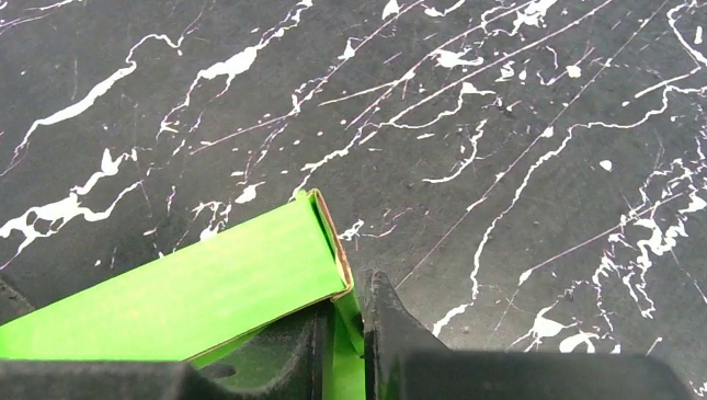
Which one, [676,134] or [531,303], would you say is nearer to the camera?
[531,303]

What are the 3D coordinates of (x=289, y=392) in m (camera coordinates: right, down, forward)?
(-0.008, 0.025, 0.060)

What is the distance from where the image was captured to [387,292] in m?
0.120

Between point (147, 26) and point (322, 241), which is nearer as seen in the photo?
point (322, 241)

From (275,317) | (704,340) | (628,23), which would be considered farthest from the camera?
(628,23)

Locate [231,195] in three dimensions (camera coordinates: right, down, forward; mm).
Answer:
(-49, -2, 195)

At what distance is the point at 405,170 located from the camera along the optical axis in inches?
7.67

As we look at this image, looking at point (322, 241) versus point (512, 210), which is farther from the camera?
point (512, 210)

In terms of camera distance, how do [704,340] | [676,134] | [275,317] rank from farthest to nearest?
[676,134] → [704,340] → [275,317]

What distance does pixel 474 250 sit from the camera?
7.00 inches

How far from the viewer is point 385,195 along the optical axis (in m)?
0.190

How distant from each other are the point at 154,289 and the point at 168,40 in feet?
0.551

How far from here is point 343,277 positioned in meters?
0.103

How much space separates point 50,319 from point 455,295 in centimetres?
12.3

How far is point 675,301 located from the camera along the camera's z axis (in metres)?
0.164

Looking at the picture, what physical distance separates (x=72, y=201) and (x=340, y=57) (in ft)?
0.424

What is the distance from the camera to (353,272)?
177mm

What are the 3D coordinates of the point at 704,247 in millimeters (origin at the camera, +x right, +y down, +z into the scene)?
(133, 18, 172)

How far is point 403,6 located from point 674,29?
0.128m

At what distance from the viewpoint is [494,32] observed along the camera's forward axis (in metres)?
0.224

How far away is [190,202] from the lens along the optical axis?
194 millimetres

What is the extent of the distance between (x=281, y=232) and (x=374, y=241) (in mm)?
80
